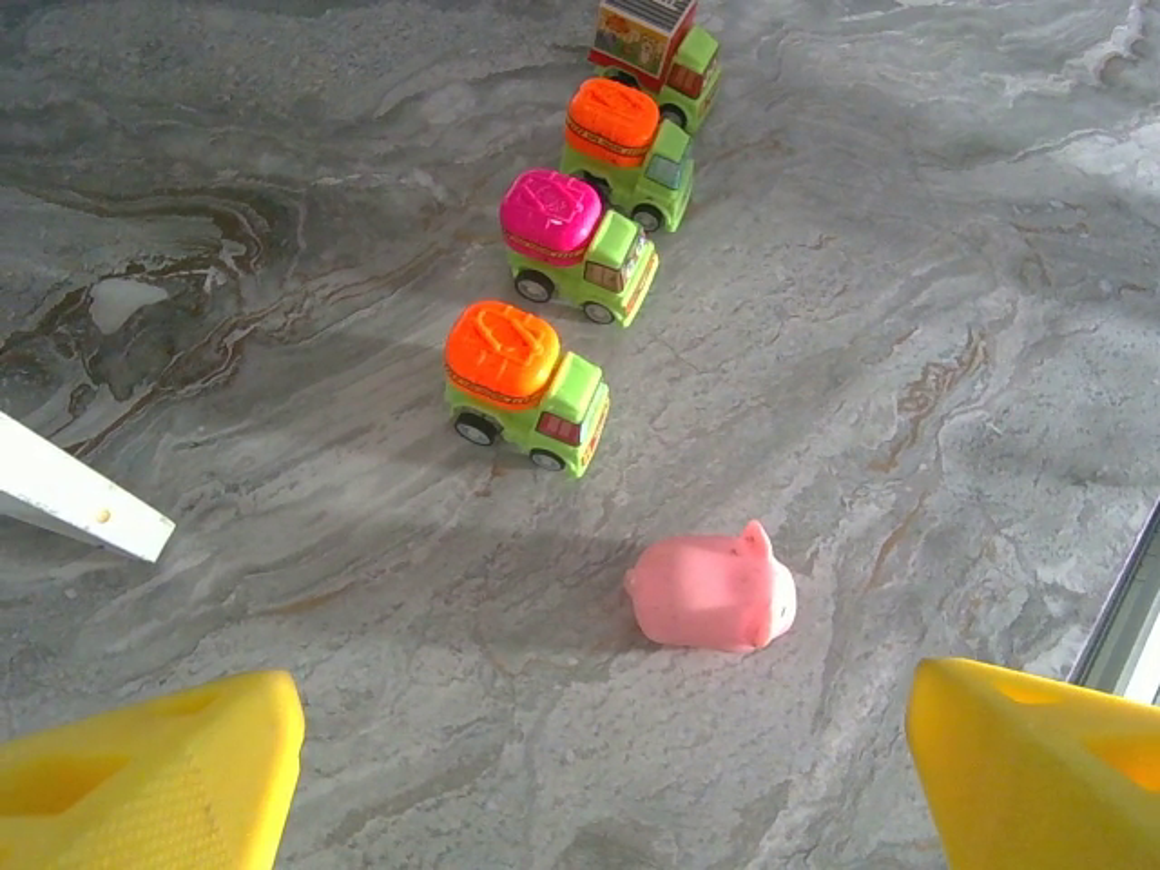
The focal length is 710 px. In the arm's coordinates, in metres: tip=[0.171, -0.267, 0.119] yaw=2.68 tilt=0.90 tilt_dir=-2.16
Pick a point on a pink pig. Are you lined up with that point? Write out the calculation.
Pink pig: pixel (702, 589)
Going straight down, the gripper lands at: (537, 737)
Error right in the image ≈ 0.039 m
Error up in the image ≈ 0.035 m
Image right, in the arm's axes = (cos(yaw), sin(yaw)) = (cos(2.68), sin(2.68)) = (-0.895, 0.445)
Image up, in the arm's axes = (-sin(yaw), cos(yaw)) = (-0.445, -0.895)
Move = error right × image right + error up × image up = 0.039 × (-0.895, 0.445) + 0.035 × (-0.445, -0.895) = (-0.050, -0.014) m
Target = tip + move = (0.171, -0.267) + (-0.050, -0.014) = (0.121, -0.281) m
Length of the move = √((-0.050)² + (-0.014)²) = 0.052 m
Lined up (within 0.02 m)? 0.052 ≥ 0.02, so no
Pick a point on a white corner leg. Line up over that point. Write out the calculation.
White corner leg: pixel (49, 490)
Going straight down, the gripper lands at: (537, 737)
Error right in the image ≈ -0.103 m
Error up in the image ≈ 0.041 m
Image right, in the arm's axes = (cos(yaw), sin(yaw)) = (cos(2.68), sin(2.68)) = (-0.895, 0.445)
Image up, in the arm's axes = (-sin(yaw), cos(yaw)) = (-0.445, -0.895)
Move = error right × image right + error up × image up = -0.103 × (-0.895, 0.445) + 0.041 × (-0.445, -0.895) = (0.074, -0.083) m
Target = tip + move = (0.171, -0.267) + (0.074, -0.083) = (0.245, -0.350) m
Length of the move = √(0.074² + (-0.083)²) = 0.111 m
Lined up before moving (within 0.02 m)? 0.111 ≥ 0.02, so no
